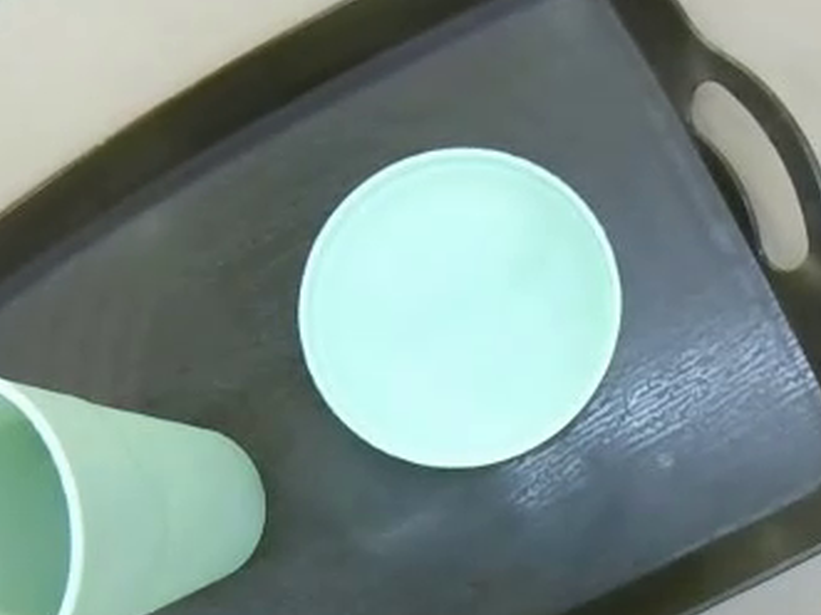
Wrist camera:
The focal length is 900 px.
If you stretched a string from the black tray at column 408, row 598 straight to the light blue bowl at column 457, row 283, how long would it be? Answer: approximately 0.132 m
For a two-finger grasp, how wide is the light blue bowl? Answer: approximately 0.114 m
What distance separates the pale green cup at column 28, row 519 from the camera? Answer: approximately 0.293 m
